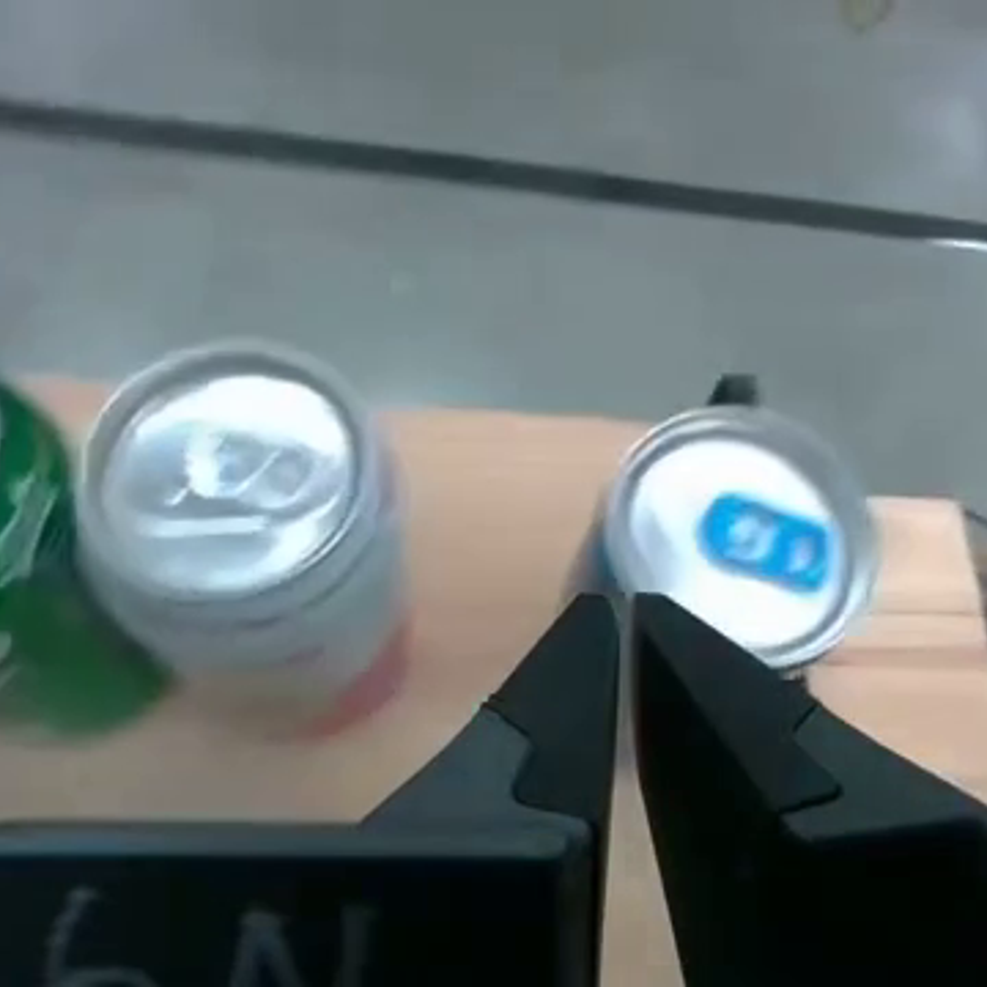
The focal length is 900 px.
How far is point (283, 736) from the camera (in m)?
0.251
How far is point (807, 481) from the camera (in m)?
0.170
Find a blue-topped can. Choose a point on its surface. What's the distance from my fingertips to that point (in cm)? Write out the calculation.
Where the fingertips would meet: pixel (641, 639), depth ≈ 10.9 cm
Blue-topped can: pixel (733, 533), depth ≈ 16.5 cm
Forward = object depth - fingertip depth = 16.5 - 10.9 = 5.6 cm
Right of the fingertips ≈ 2.2 cm
Down from the fingertips ≈ -1.0 cm
Total distance = √(forward² + right² + down²) = √(5.6² + 2.2² + (-1.0)²) = 6.1 cm
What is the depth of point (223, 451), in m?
0.169
